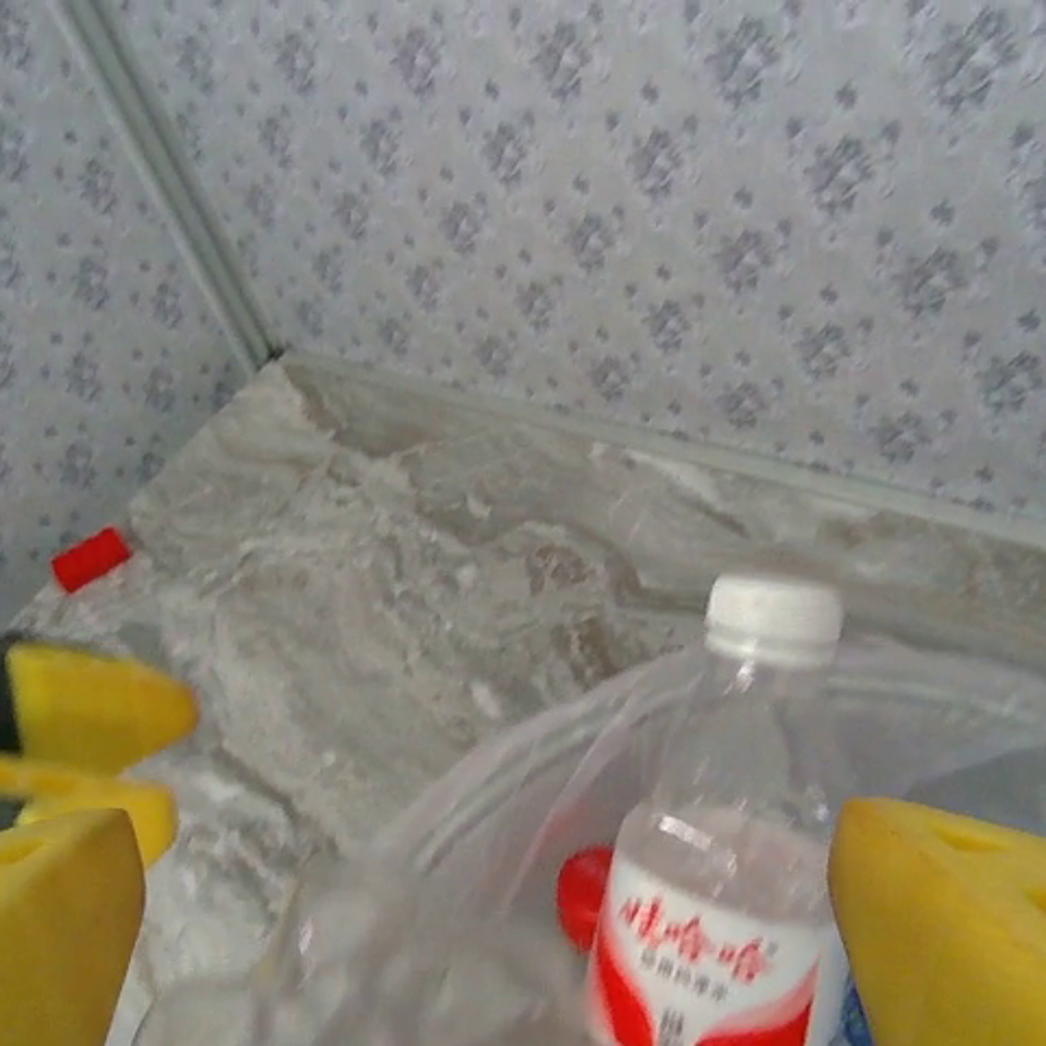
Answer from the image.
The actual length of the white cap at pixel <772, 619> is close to 32 millimetres.
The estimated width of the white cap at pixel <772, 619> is 22 millimetres.
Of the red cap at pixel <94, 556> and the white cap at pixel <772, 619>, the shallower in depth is the white cap.
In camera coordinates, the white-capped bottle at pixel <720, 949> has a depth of 196 millimetres.
